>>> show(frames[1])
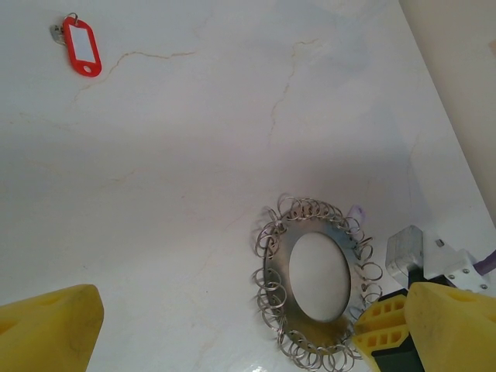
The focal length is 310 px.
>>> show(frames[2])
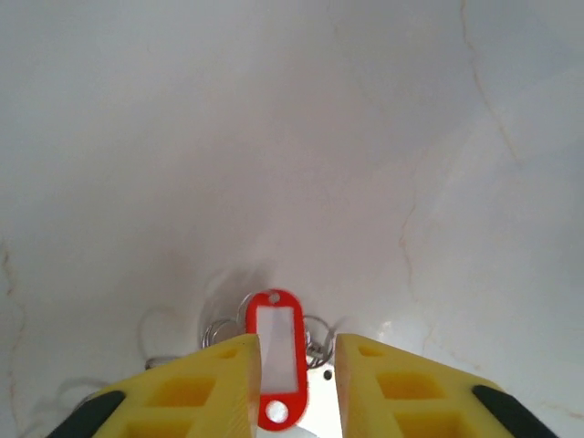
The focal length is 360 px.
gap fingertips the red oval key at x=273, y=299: 4.0 cm
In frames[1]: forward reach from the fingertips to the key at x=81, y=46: 18.1 cm
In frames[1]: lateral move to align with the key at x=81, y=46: left 12.9 cm
